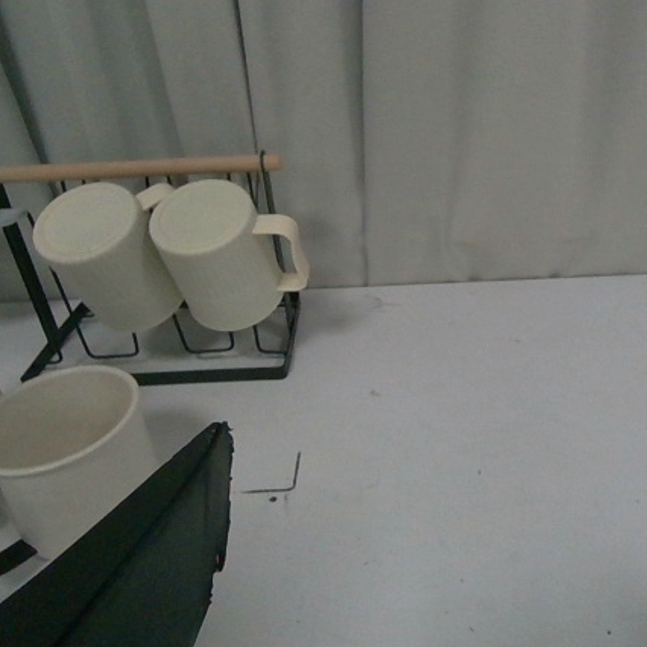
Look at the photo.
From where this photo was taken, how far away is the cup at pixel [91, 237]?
About 42.0 centimetres
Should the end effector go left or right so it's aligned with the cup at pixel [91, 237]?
Left
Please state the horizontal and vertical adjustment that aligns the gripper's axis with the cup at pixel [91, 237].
22.8 centimetres left / 10.9 centimetres down
